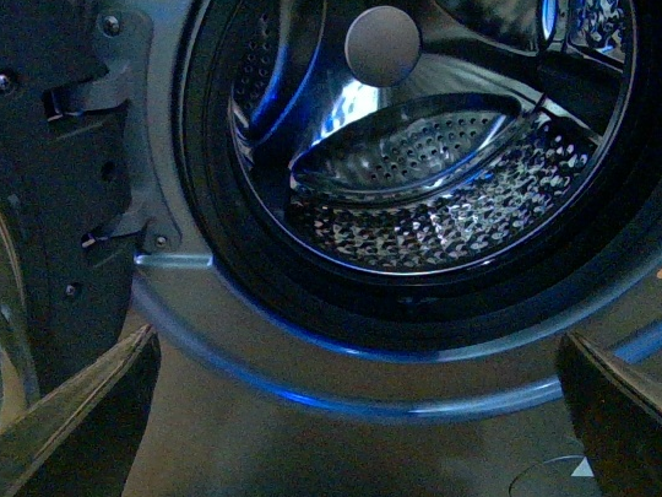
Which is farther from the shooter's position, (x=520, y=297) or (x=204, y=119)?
(x=520, y=297)

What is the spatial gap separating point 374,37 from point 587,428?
707 millimetres

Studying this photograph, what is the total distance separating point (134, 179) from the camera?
0.326 meters

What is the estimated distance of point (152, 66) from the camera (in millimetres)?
292

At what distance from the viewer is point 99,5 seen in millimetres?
269

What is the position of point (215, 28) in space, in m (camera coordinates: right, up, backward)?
(-0.068, 0.129, -0.284)

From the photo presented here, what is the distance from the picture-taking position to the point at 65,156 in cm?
25.5

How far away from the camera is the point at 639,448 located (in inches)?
3.09

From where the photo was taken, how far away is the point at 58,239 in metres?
0.264

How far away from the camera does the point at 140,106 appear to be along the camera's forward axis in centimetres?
30.2

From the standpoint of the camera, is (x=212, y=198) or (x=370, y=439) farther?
(x=370, y=439)

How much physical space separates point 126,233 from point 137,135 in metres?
0.066

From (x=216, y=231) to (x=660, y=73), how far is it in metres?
0.335

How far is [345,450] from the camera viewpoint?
498 millimetres

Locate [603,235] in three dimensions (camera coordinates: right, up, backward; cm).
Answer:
(22.3, 1.1, -40.8)

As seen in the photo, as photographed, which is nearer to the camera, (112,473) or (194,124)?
(112,473)

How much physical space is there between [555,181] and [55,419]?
1.618ft

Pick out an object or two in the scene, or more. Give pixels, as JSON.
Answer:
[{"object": "drum", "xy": [432, 184]}]
